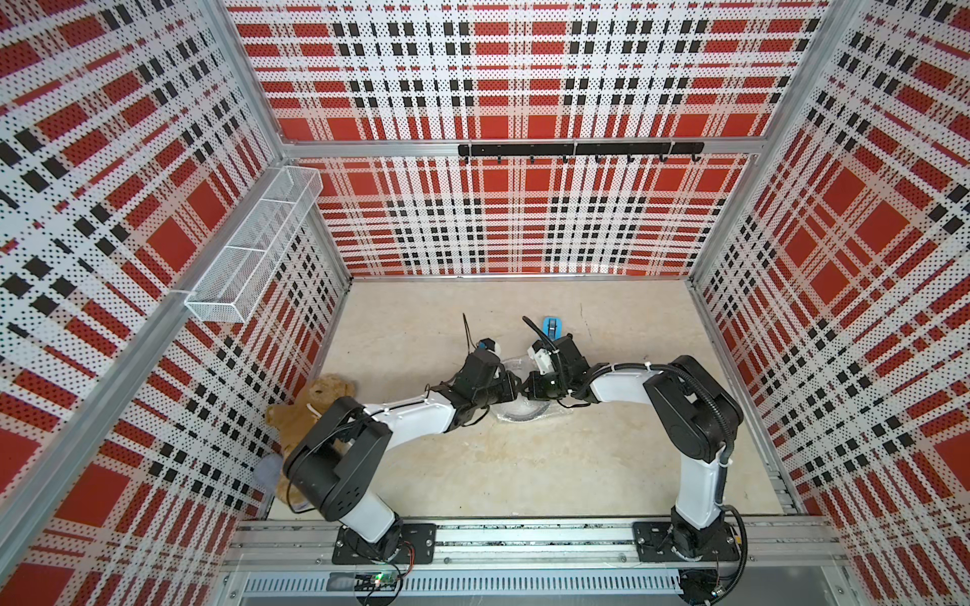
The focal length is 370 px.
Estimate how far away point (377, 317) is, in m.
1.142
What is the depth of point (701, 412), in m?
0.524
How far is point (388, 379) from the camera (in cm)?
98.4
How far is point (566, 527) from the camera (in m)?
0.779
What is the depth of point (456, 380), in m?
0.722
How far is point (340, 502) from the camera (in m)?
0.444
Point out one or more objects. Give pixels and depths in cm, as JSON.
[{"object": "blue tape dispenser", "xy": [552, 327], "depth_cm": 104.9}, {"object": "aluminium base rail", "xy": [473, 557], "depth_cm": 74.0}]
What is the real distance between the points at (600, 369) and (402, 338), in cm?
61.6
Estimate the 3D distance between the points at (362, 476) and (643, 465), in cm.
64.9
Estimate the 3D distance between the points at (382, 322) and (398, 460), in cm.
43.8
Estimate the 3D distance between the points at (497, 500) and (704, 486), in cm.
42.3
